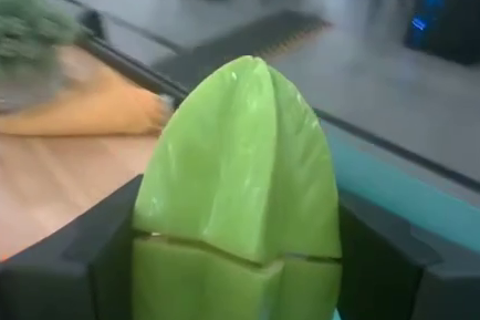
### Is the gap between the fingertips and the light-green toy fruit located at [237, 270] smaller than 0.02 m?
Nope

